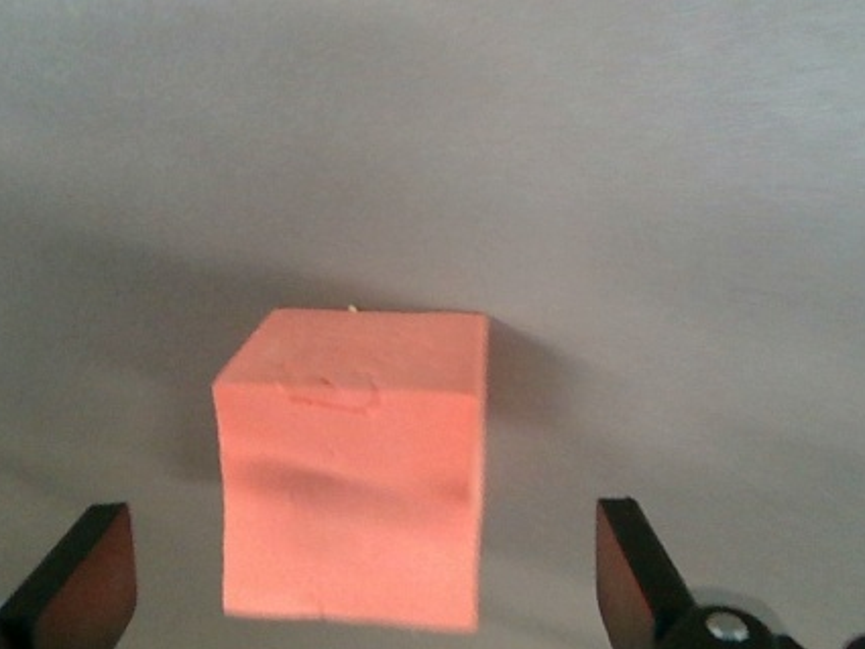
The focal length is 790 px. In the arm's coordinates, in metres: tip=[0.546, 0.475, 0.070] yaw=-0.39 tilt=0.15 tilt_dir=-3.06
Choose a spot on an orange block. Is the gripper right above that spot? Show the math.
Orange block: pixel (355, 470)
Spot straight below the gripper: (377, 483)
Gap right in the picture ≈ -0.005 m
Gap up in the picture ≈ 0.002 m
Picture right, in the arm's axes = (cos(yaw), sin(yaw)) = (cos(-0.39), sin(-0.39)) = (0.925, -0.380)
Picture up, in the arm's axes = (-sin(yaw), cos(yaw)) = (0.380, 0.925)
Move = gap right * picture right + gap up * picture up = -0.005 * (0.925, -0.380) + 0.002 * (0.380, 0.925) = (-0.004, 0.004) m
Goal = tip + move = (0.546, 0.475) + (-0.004, 0.004) = (0.542, 0.479) m
Length of the move = sqrt((-0.004)^2 + 0.004^2) = 0.006 m
Lined up (within 0.02 m)? 0.006 < 0.02, so yes
